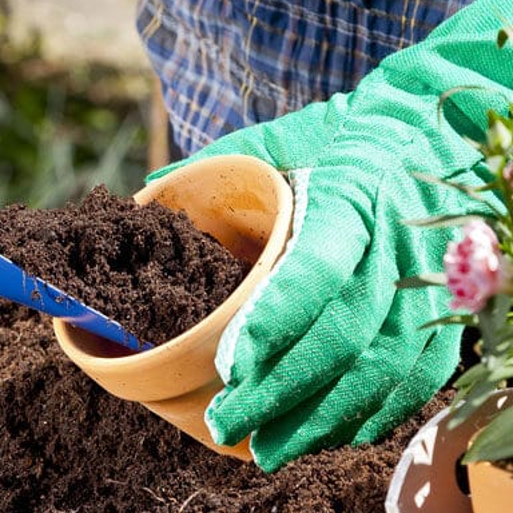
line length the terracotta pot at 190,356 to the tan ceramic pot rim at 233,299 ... 0.033 meters.
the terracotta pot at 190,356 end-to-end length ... 0.133 meters.
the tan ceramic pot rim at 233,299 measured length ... 0.127 meters.
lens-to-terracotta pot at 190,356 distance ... 0.857 meters.
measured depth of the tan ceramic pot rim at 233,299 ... 0.856 meters.
